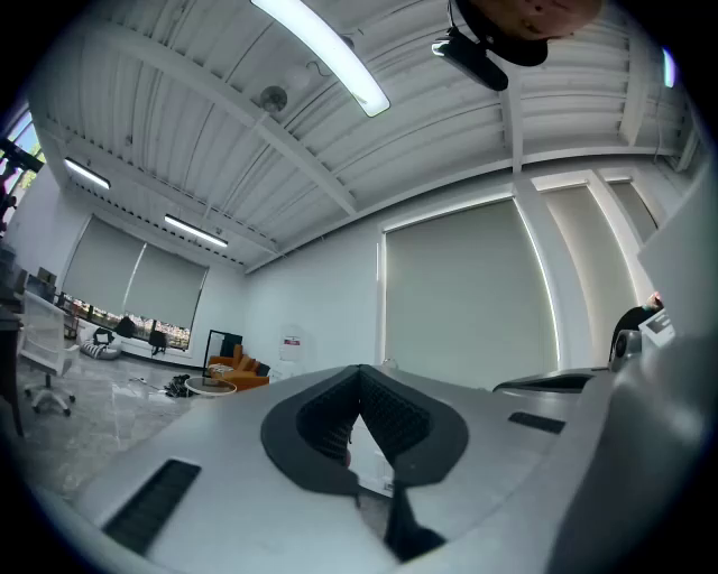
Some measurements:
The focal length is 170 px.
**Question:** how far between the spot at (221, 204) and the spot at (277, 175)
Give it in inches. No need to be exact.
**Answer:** About 47 in, straight-line.

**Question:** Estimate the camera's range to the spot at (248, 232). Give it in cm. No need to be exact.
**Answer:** It's about 265 cm away.

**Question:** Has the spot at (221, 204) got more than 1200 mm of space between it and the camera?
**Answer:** Yes

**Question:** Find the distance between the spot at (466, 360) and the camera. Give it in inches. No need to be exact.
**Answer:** The spot at (466, 360) sits about 47 in away.

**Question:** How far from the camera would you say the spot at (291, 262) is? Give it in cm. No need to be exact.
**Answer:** Maybe 299 cm.

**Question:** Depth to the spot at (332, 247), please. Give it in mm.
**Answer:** Looks like 2400 mm.

